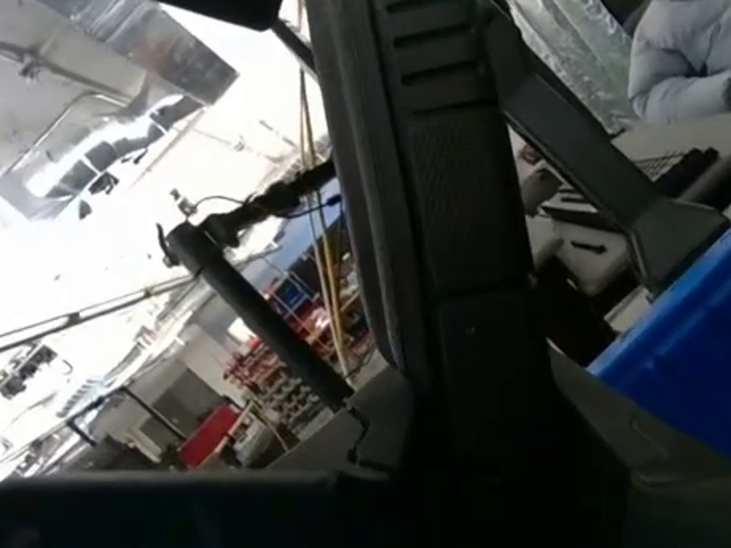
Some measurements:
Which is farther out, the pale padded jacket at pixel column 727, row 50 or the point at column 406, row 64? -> The pale padded jacket at pixel column 727, row 50
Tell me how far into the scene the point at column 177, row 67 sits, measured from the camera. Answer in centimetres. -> Roughly 339.2 centimetres
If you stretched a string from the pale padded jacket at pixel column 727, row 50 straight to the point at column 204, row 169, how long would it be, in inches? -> Roughly 141.0 inches
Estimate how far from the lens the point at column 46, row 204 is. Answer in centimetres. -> Roughly 364.5 centimetres
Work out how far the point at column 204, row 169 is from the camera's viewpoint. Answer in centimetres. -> Roughly 410.5 centimetres
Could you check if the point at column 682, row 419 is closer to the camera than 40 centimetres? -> Yes
